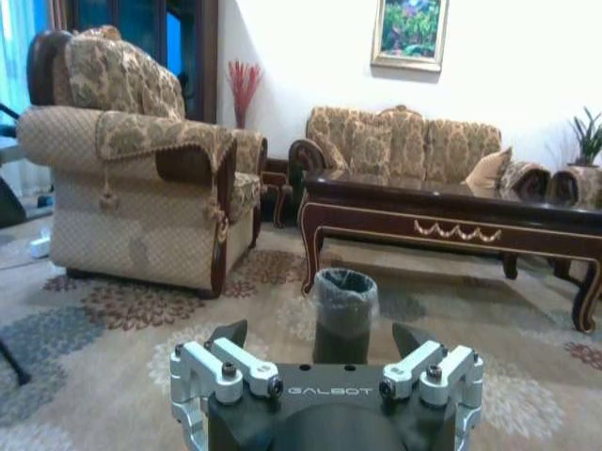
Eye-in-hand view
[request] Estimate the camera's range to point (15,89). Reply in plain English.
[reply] It's roughly 3.04m from the lens.
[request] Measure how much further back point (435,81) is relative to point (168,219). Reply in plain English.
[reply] Just about 1.90m.
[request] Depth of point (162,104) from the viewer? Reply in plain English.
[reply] 1.90m, roughly.
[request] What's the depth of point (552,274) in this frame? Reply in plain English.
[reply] Roughly 2.48m.
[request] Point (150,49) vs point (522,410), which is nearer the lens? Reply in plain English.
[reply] Point (522,410) is closest.
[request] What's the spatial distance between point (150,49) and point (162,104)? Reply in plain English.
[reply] That's roughly 1.73m.
